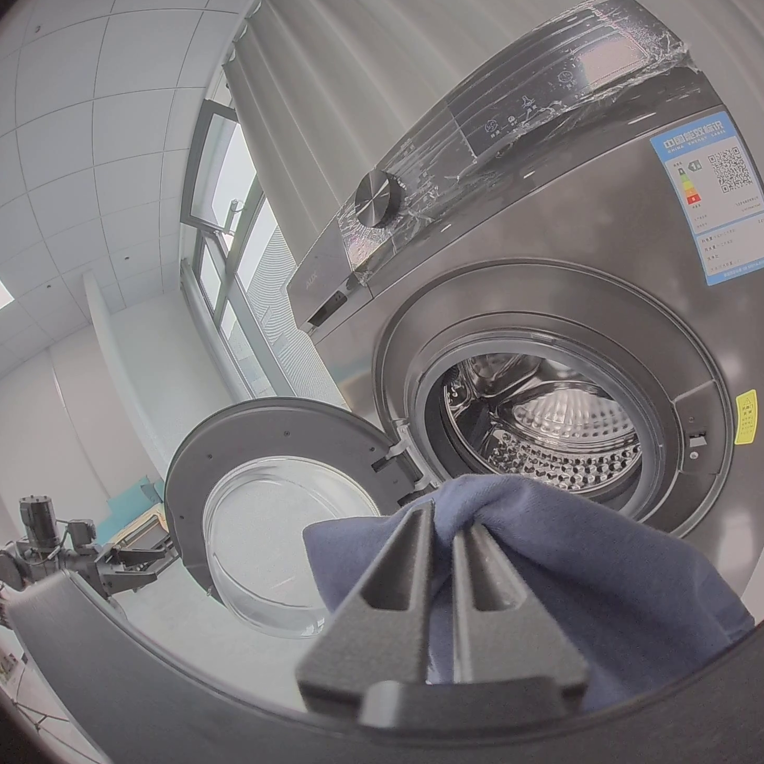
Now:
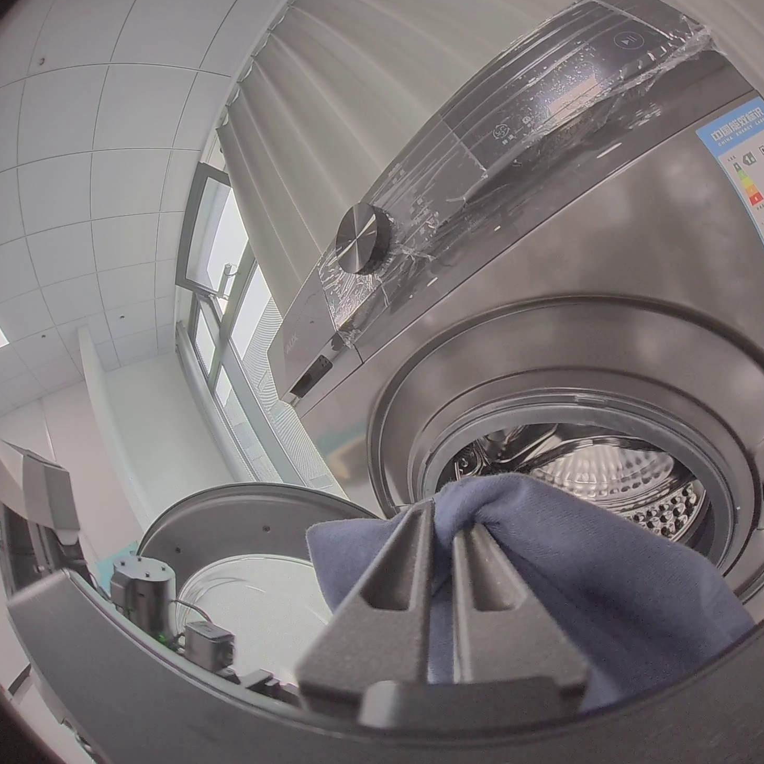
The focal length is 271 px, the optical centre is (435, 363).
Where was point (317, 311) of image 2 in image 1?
[335, 254]
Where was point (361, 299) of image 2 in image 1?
[374, 247]
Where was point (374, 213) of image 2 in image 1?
[387, 179]
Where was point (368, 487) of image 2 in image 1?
[372, 405]
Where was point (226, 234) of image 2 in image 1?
[232, 169]
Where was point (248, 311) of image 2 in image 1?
[254, 246]
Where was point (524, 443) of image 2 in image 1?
[509, 381]
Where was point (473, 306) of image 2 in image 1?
[460, 260]
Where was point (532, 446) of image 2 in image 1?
[516, 384]
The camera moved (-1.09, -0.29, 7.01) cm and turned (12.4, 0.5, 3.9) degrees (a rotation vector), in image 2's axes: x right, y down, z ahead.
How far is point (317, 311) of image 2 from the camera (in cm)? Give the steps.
Match in image 1: (335, 254)
Lens distortion: too large to triangulate
Depth by eye ≈ 28.4 cm
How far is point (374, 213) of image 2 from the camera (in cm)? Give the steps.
Match in image 1: (387, 179)
Lens distortion: too large to triangulate
Depth by eye ≈ 19.8 cm
